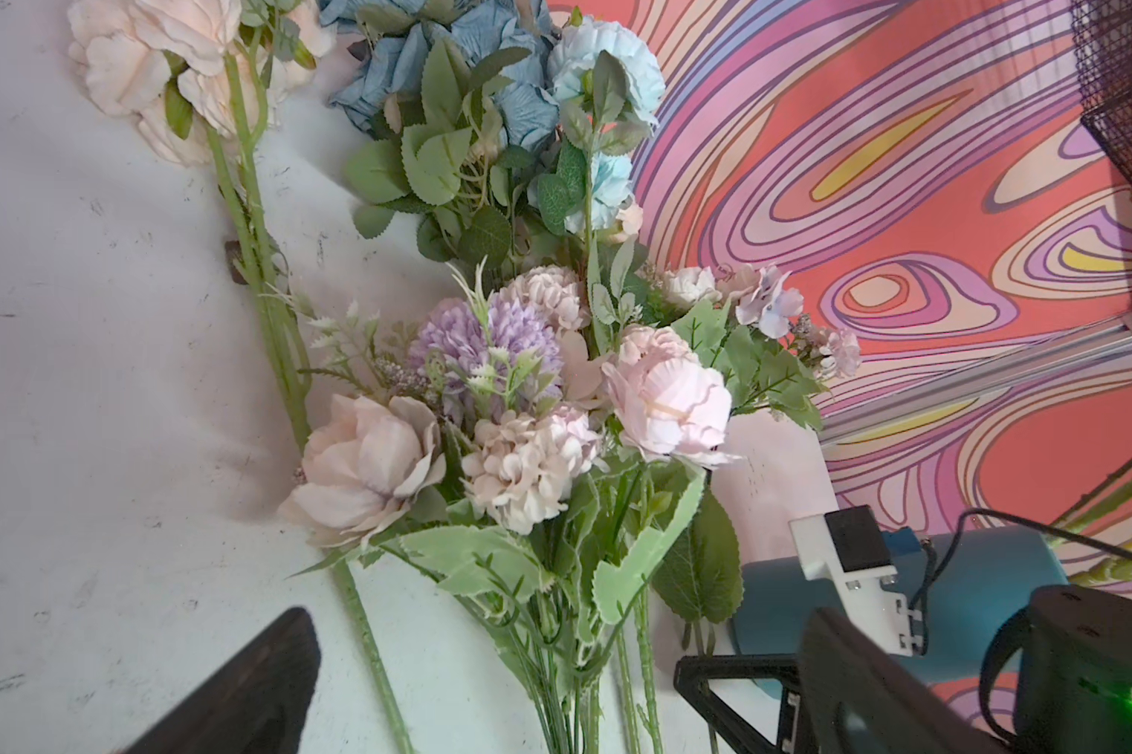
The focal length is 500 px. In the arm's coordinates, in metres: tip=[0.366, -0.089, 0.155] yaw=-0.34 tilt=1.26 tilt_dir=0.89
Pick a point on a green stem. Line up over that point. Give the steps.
Green stem: at (625, 673)
Where the gripper would land: (251, 697)
Error right in the image ≈ 0.204 m
Error up in the image ≈ 0.021 m
Image right, in the arm's axes = (cos(yaw), sin(yaw)) = (cos(-0.34), sin(-0.34)) = (0.943, -0.333)
Image up, in the arm's axes = (-sin(yaw), cos(yaw)) = (0.333, 0.943)
Move = error right × image right + error up × image up = 0.204 × (0.943, -0.333) + 0.021 × (0.333, 0.943) = (0.199, -0.048) m
Goal = tip + move = (0.366, -0.089) + (0.199, -0.048) = (0.565, -0.137) m
Distance to move = √(0.199² + (-0.048)²) = 0.205 m
Lined up before moving (within 0.02 m)? 0.205 ≥ 0.02, so no
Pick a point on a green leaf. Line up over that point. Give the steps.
Green leaf: at (372, 169)
Where the gripper would land: (251, 697)
Error right in the image ≈ -0.030 m, after correcting for the viewing angle (in raw pixels, the point is right of the landing spot)
Error up in the image ≈ 0.212 m
Image right, in the arm's axes = (cos(yaw), sin(yaw)) = (cos(-0.34), sin(-0.34)) = (0.943, -0.333)
Image up, in the arm's axes = (-sin(yaw), cos(yaw)) = (0.333, 0.943)
Move = error right × image right + error up × image up = -0.030 × (0.943, -0.333) + 0.212 × (0.333, 0.943) = (0.042, 0.210) m
Goal = tip + move = (0.366, -0.089) + (0.042, 0.210) = (0.408, 0.121) m
Distance to move = √(0.042² + 0.210²) = 0.214 m
Lined up before moving (within 0.02 m)? 0.214 ≥ 0.02, so no
